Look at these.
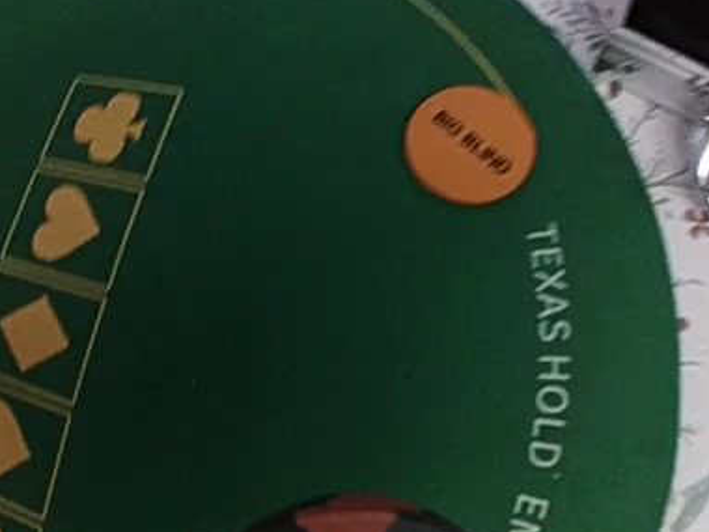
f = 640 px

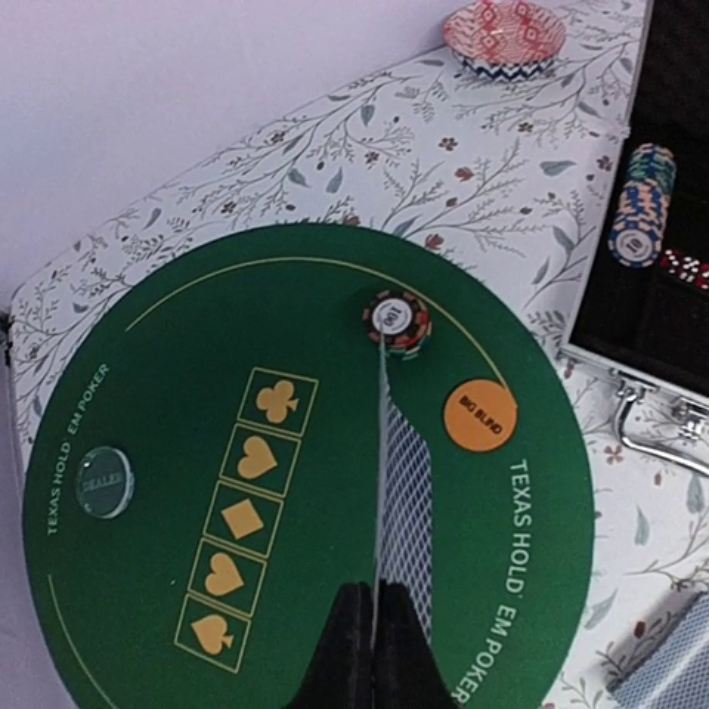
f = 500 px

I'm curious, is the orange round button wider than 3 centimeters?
Yes
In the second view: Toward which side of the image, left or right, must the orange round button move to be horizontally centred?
left
